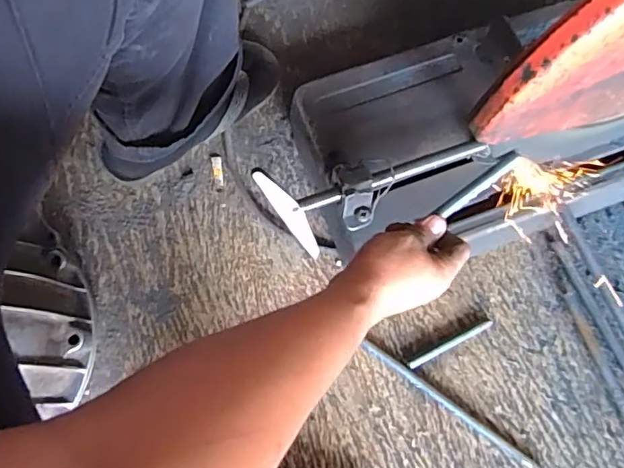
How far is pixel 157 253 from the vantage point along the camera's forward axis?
65.5cm

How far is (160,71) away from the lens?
48.2 centimetres

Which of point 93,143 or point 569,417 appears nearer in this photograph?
point 569,417

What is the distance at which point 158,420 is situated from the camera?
0.796 feet

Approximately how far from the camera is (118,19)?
36.2 centimetres

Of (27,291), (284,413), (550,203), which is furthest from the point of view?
(550,203)

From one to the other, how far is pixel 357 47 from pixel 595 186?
35.5cm

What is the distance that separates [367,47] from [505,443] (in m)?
0.53

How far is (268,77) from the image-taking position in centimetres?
68.0

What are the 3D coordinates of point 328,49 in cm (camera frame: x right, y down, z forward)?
(2.2, -25.7, 74.3)

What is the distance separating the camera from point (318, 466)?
0.59 meters

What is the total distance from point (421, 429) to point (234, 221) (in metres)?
0.33

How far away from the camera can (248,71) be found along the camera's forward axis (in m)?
0.67

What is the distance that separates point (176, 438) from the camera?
0.775 ft

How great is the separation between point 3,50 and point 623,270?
2.218ft

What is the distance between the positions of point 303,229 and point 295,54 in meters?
0.30

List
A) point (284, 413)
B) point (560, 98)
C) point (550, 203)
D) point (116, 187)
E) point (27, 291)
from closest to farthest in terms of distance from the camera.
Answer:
point (284, 413) < point (560, 98) < point (27, 291) < point (550, 203) < point (116, 187)

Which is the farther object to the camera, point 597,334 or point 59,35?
point 597,334

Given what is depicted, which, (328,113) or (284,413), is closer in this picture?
(284,413)

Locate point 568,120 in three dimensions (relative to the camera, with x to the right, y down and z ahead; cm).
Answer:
(17.3, -7.6, 36.3)

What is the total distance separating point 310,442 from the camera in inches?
23.51

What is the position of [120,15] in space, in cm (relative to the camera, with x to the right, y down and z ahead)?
(-13.1, -15.0, 36.1)

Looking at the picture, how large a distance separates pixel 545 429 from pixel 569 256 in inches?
8.04
